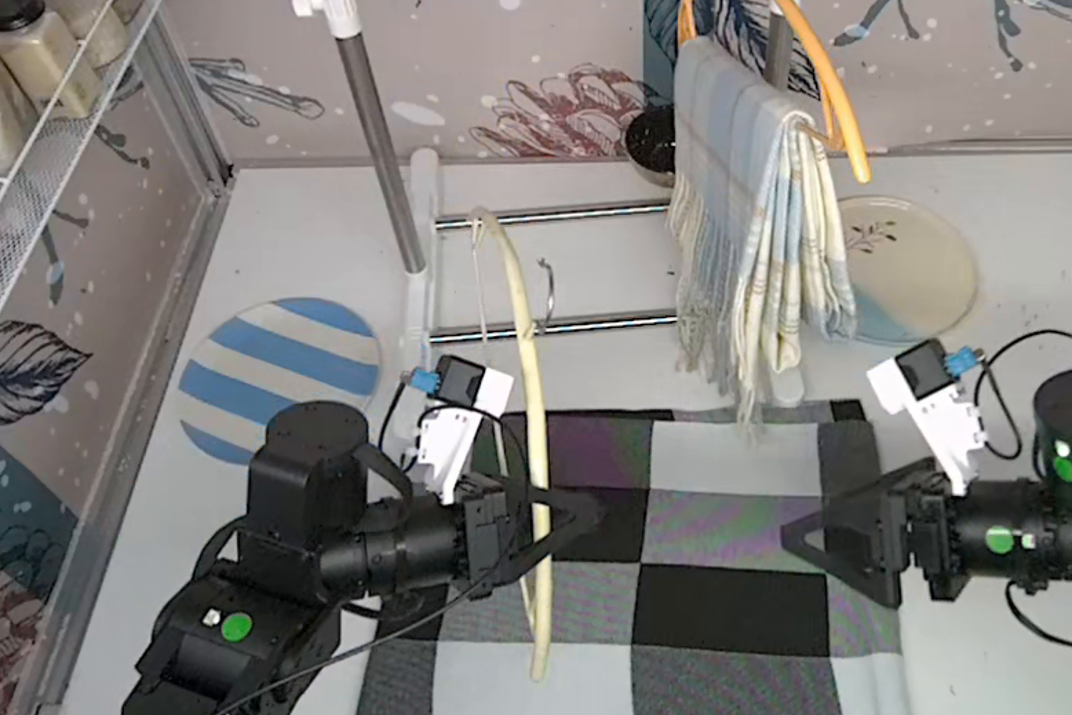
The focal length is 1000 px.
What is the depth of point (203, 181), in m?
1.260
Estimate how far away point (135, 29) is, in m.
0.909
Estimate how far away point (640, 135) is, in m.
1.182
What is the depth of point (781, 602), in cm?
87.7
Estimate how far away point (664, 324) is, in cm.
102.1
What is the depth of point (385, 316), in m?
1.077
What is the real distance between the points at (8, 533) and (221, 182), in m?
0.505
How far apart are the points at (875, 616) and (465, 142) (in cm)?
73.6
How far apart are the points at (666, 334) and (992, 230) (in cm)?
42.0
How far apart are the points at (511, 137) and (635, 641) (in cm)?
64.4
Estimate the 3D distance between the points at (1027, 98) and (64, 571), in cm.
118.6
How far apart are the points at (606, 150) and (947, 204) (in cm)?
42.2
